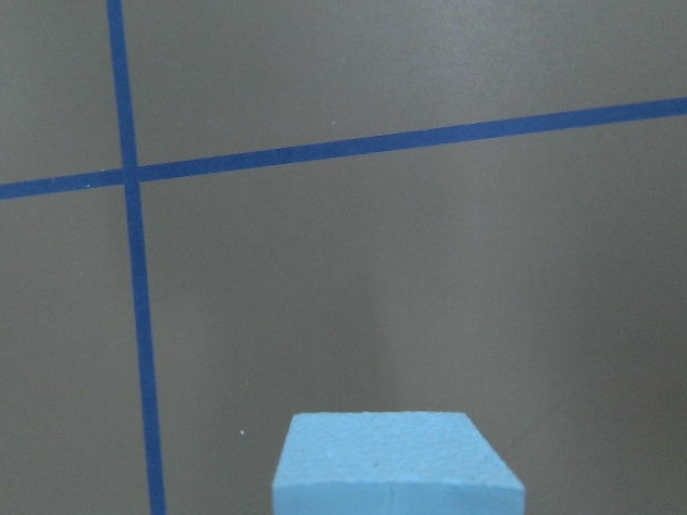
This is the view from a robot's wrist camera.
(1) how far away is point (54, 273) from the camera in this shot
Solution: around 0.320 m
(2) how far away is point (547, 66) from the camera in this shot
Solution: around 0.297 m
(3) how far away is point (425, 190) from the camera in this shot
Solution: around 0.300 m
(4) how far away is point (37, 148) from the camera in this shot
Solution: around 0.325 m
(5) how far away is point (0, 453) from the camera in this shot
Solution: around 0.318 m
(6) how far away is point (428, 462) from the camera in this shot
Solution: around 0.101 m
